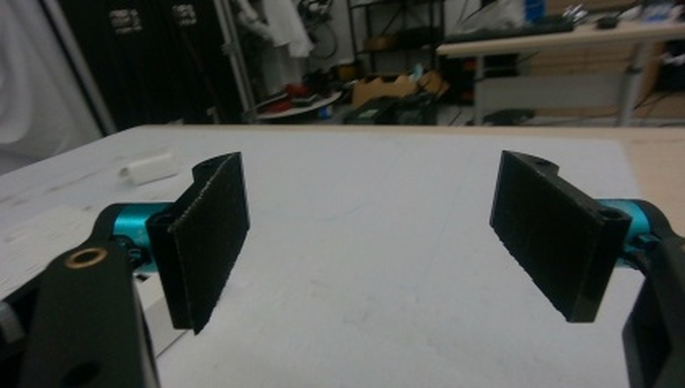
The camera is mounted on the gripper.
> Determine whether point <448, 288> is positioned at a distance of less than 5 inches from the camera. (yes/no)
No.
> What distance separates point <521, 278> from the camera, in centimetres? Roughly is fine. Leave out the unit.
20
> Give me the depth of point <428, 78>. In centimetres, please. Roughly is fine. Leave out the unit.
249
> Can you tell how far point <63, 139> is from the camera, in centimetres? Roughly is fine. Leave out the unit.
157
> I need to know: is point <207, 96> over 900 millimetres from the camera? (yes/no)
Yes.
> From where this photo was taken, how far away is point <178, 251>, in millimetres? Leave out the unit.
71
